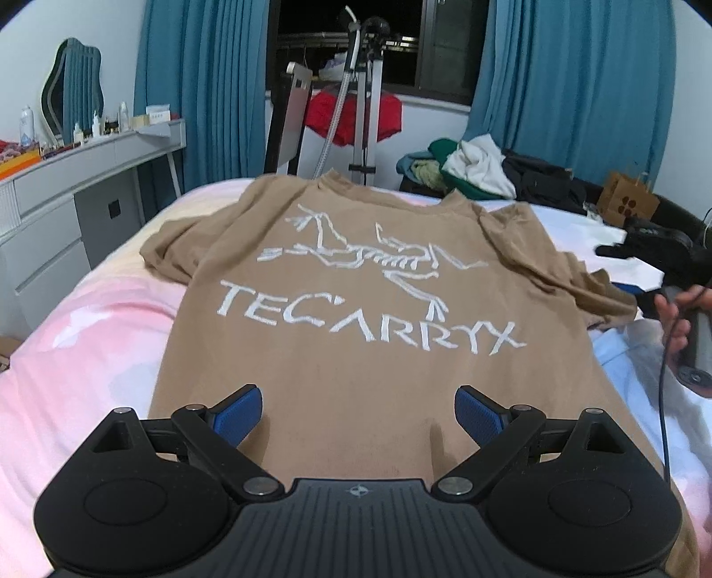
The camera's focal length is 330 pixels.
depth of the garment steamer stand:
108.5 cm
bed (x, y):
(89, 355)
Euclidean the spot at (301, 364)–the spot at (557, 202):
133.4 cm
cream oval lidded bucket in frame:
no
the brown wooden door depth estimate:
not in view
